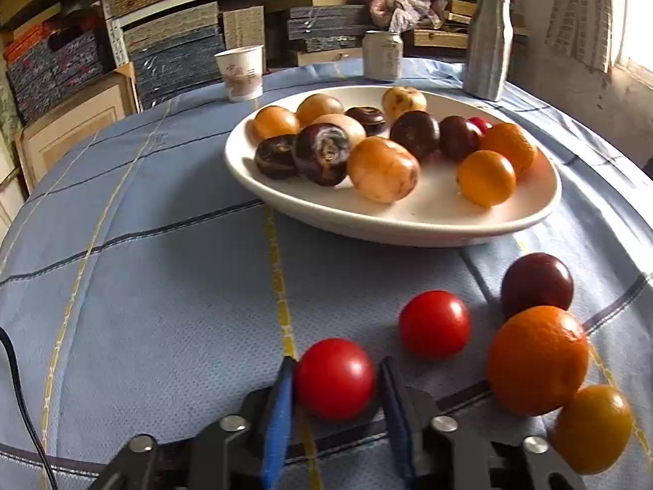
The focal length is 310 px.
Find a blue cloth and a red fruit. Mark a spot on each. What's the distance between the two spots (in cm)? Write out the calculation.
Blue cloth: at (150, 282), depth ≈ 16.6 cm
Red fruit: at (334, 379), depth ≈ 10.2 cm
Offset in the image plane ≈ 12.0 cm
Depth offset = 16.6 - 10.2 = 6.4 cm
Total distance = √(offset in the image plane² + depth offset²) = √(12.0² + 6.4²) = 13.6 cm
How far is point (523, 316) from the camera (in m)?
0.104
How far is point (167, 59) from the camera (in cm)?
82.3
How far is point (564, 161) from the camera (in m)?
0.262
